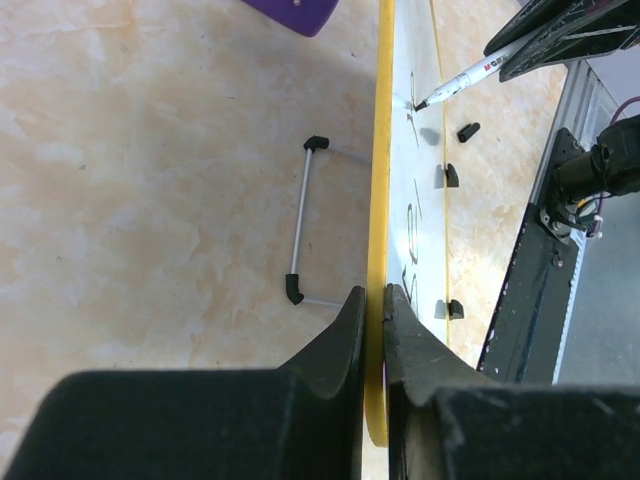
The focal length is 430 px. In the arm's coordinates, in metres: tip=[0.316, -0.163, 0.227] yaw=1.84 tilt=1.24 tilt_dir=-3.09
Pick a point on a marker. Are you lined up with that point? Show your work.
Marker: pixel (483, 69)
Where the gripper would land if lowered straight down: (222, 339)
Error right in the image ≈ 0.082 m
Error up in the image ≈ 0.143 m
Image right, in the arm's axes = (cos(yaw), sin(yaw)) = (cos(1.84), sin(1.84)) = (-0.266, 0.964)
Image up, in the arm's axes = (-sin(yaw), cos(yaw)) = (-0.964, -0.266)
Move = error right · image right + error up · image up = 0.082 · (-0.266, 0.964) + 0.143 · (-0.964, -0.266) = (-0.160, 0.041) m
Target = tip + move = (0.316, -0.163) + (-0.160, 0.041) = (0.156, -0.122) m
Distance to move = √((-0.160)² + 0.041²) = 0.165 m
Lined up (within 0.02 m)? 0.165 ≥ 0.02, so no
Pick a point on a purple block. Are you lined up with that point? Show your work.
Purple block: pixel (291, 19)
Where the gripper would land if lowered straight down: (222, 339)
Error right in the image ≈ 0.024 m
Error up in the image ≈ 0.295 m
Image right, in the arm's axes = (cos(yaw), sin(yaw)) = (cos(1.84), sin(1.84)) = (-0.266, 0.964)
Image up, in the arm's axes = (-sin(yaw), cos(yaw)) = (-0.964, -0.266)
Move = error right · image right + error up · image up = 0.024 · (-0.266, 0.964) + 0.295 · (-0.964, -0.266) = (-0.291, -0.055) m
Target = tip + move = (0.316, -0.163) + (-0.291, -0.055) = (0.025, -0.218) m
Distance to move = √((-0.291)² + (-0.055)²) = 0.296 m
Lined up (within 0.02 m)? 0.296 ≥ 0.02, so no
